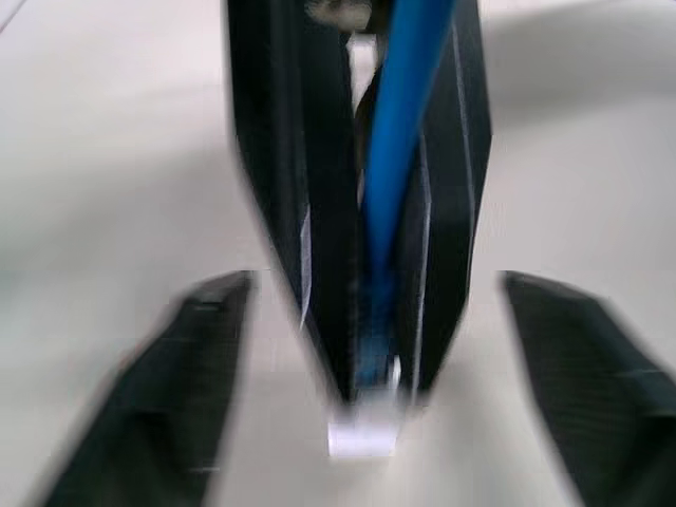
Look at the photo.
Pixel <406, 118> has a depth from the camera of 6.0cm.
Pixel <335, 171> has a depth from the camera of 6.6cm.
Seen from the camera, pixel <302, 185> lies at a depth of 6.4cm.
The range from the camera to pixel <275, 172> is 6.5cm.
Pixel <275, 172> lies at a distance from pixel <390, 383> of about 4.8cm.
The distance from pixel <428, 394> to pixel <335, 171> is 4.3cm.
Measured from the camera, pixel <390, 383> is 8.4cm away.
